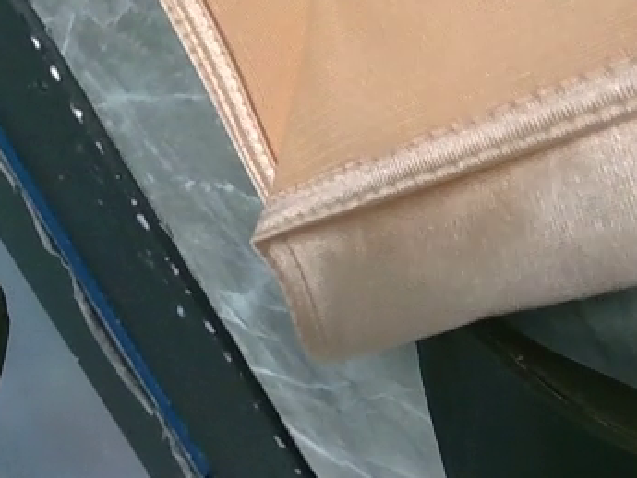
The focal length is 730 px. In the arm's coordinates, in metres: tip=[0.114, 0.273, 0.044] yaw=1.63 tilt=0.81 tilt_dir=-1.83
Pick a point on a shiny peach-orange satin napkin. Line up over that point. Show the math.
Shiny peach-orange satin napkin: pixel (488, 17)
Going straight down, the gripper lands at: (305, 240)
Error right in the picture ≈ 0.036 m
Error up in the picture ≈ 0.065 m
Picture right, in the arm's axes = (cos(yaw), sin(yaw)) = (cos(1.63), sin(1.63)) = (-0.059, 0.998)
Picture up, in the arm's axes = (-sin(yaw), cos(yaw)) = (-0.998, -0.059)
Move = error right × picture right + error up × picture up = 0.036 × (-0.059, 0.998) + 0.065 × (-0.998, -0.059) = (-0.067, 0.032) m
Target = tip + move = (0.114, 0.273) + (-0.067, 0.032) = (0.047, 0.305) m
Distance to move = √((-0.067)² + 0.032²) = 0.074 m
Lined up before moving (within 0.02 m)? 0.074 ≥ 0.02, so no
